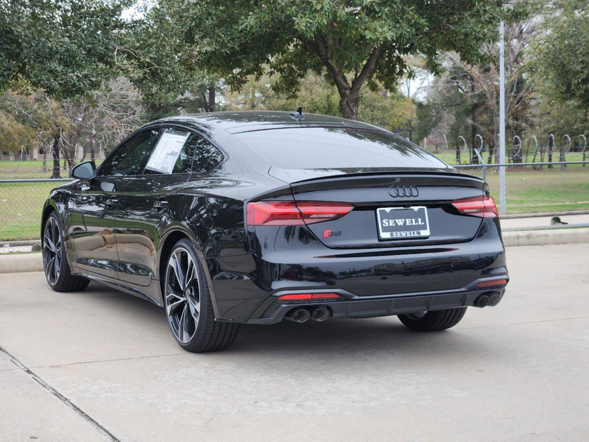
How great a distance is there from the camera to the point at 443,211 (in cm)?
466

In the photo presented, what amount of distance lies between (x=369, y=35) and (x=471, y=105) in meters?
47.4

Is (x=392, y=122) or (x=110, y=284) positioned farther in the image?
(x=392, y=122)

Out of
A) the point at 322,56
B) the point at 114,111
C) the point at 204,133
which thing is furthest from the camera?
the point at 114,111

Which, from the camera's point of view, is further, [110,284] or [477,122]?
[477,122]

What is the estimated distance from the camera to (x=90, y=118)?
155ft

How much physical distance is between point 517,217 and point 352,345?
1097cm

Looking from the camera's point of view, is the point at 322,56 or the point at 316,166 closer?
the point at 316,166

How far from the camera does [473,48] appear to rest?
757 inches

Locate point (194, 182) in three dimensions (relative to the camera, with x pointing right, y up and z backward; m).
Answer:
(-0.67, 0.26, -5.01)

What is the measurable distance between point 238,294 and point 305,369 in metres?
0.66

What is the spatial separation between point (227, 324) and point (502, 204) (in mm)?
13542

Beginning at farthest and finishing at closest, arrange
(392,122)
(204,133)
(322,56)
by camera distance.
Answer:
(392,122) > (322,56) > (204,133)

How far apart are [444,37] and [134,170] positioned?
1476 cm

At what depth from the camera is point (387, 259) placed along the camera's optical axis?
4.39 m

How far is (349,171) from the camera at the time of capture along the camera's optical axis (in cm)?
448

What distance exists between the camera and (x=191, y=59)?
738 inches

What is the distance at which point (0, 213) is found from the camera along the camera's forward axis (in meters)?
11.3

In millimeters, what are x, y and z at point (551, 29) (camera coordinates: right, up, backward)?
(9107, 6768, -26344)

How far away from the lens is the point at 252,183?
4.51 m

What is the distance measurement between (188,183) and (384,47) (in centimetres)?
1587

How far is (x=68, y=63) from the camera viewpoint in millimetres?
15625

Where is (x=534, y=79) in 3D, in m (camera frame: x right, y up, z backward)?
(9.69, 5.73, -30.11)
